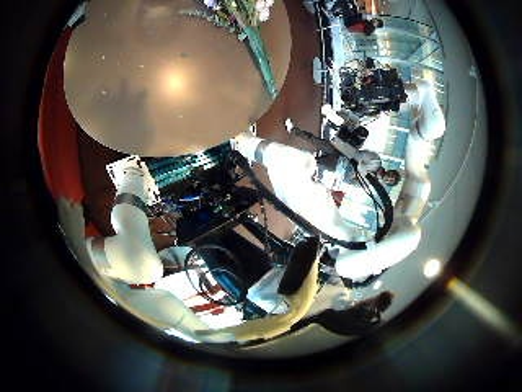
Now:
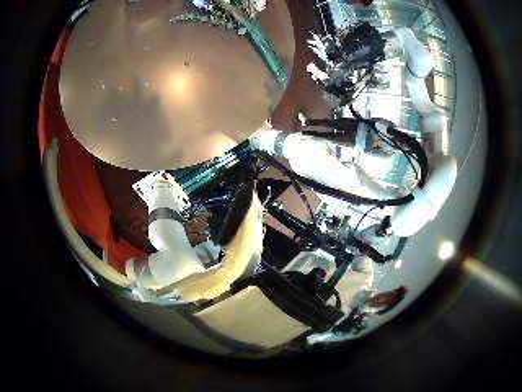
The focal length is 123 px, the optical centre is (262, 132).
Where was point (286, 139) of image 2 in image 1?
[268, 147]
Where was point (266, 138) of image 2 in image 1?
[248, 144]
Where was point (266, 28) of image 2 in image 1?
[265, 38]
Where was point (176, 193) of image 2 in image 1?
[148, 185]
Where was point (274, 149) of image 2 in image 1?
[255, 156]
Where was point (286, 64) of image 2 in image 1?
[278, 76]
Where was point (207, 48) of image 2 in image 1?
[207, 46]
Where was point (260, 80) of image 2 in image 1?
[251, 87]
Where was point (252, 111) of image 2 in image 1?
[238, 115]
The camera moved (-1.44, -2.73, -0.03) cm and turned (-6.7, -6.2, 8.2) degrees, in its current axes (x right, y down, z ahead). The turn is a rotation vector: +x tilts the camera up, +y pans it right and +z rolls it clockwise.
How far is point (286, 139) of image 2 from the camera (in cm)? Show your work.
Match in image 1: (268, 147)
Lens distortion: small
With the camera's turn undone = (268, 147) rotated by (6.7, 6.2, -8.2) degrees = (282, 131)
Shift in y = 131 - 139 = -8 px, too small to triangulate
Estimated depth ~ 40.8 cm
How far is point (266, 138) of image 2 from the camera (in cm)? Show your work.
Match in image 1: (248, 144)
Lens distortion: small
With the camera's turn undone = (248, 144) rotated by (6.7, 6.2, -8.2) degrees = (262, 130)
Shift in y = 130 - 138 = -8 px, too small to triangulate
Estimated depth ~ 47.2 cm
